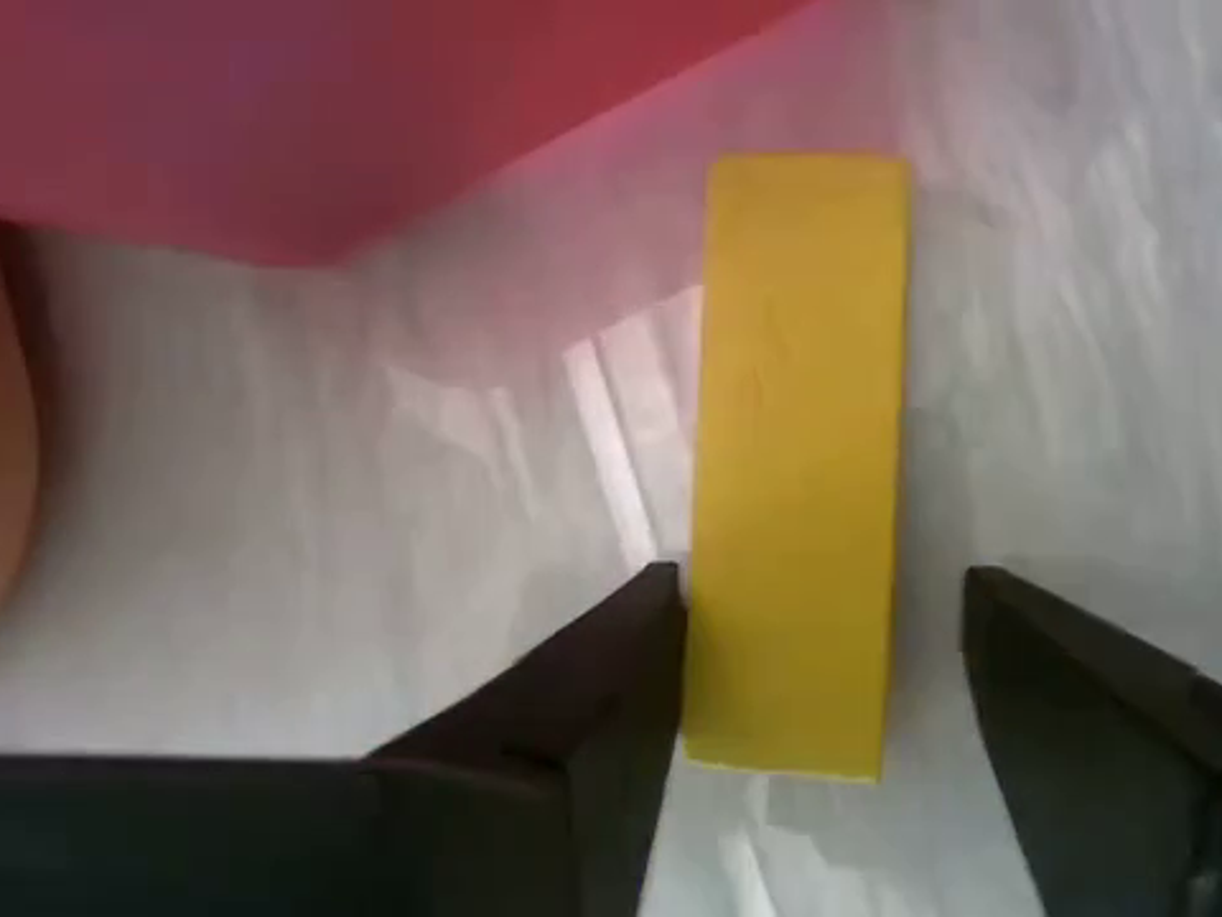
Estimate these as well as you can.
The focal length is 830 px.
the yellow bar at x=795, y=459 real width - 1.0 inches
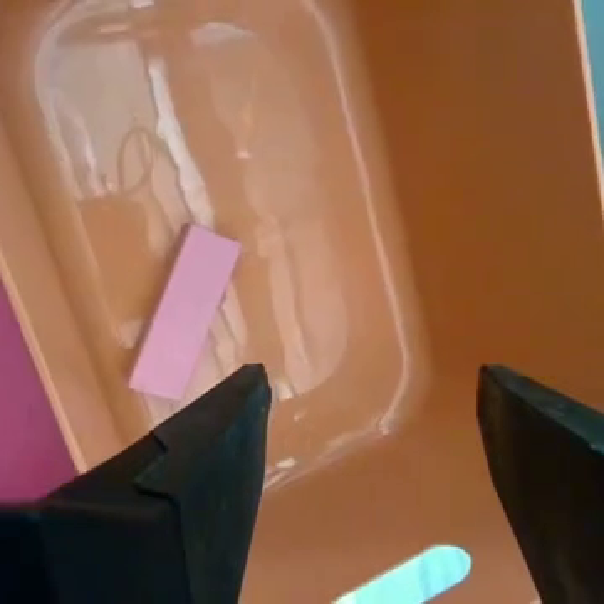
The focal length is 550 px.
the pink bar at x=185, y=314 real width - 0.9 inches
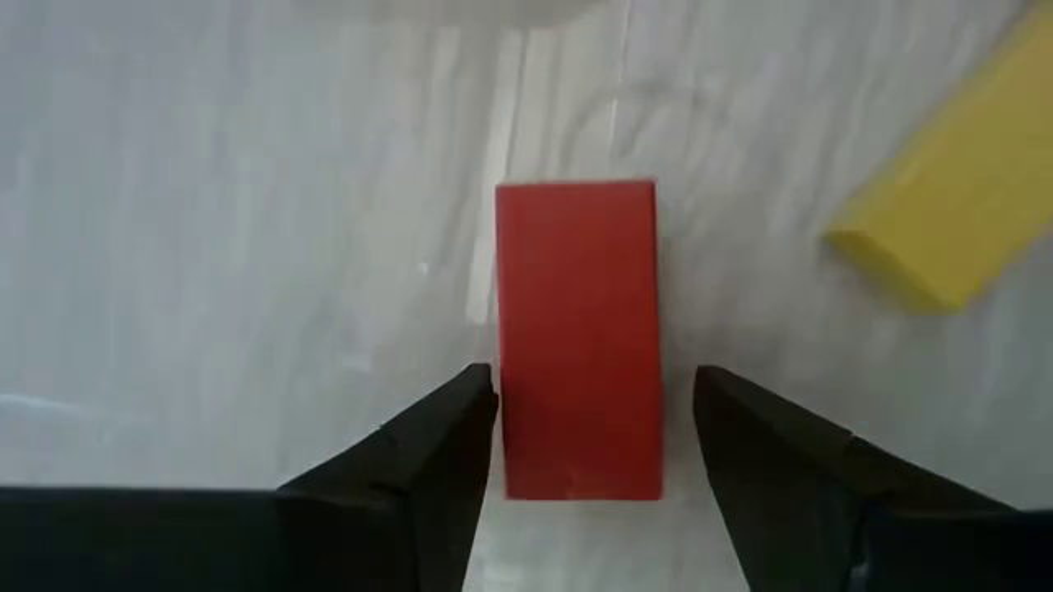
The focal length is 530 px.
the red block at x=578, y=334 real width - 1.1 inches
